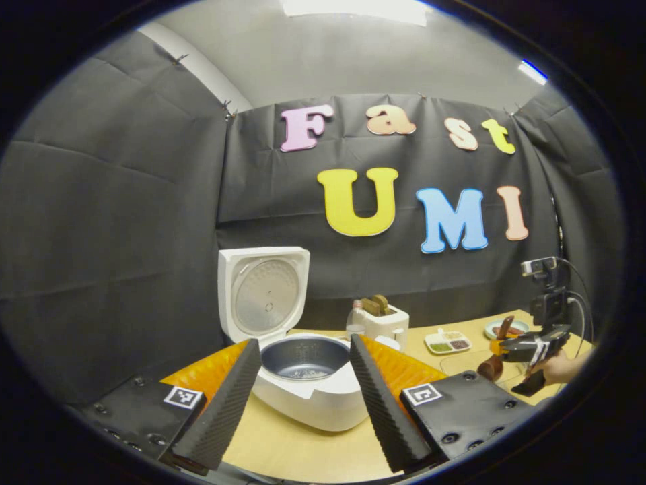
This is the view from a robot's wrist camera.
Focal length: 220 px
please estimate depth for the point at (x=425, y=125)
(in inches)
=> 36.8 inches
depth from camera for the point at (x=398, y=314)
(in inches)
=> 26.8 inches
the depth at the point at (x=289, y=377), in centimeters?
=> 35.3 centimeters
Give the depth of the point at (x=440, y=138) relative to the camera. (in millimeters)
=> 921 millimeters
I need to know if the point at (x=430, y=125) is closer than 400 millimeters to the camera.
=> No
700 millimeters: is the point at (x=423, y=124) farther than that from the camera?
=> Yes
